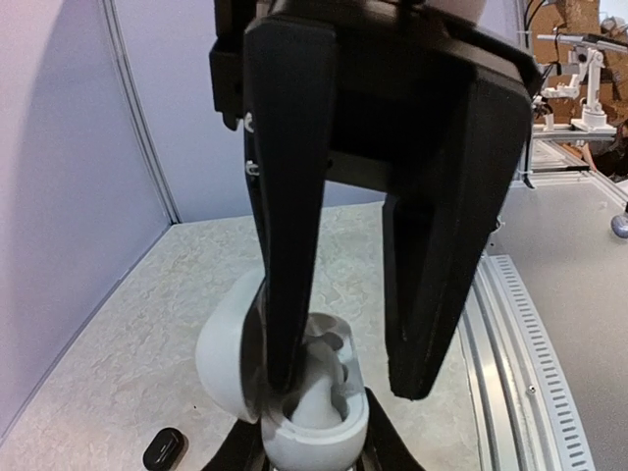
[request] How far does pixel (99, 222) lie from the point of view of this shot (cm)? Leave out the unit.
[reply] 69.5
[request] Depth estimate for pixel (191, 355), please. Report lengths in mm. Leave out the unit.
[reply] 476
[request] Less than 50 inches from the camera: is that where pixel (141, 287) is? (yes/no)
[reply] yes
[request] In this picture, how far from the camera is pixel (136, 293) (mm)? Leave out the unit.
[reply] 652
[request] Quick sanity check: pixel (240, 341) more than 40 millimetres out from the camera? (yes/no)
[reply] yes
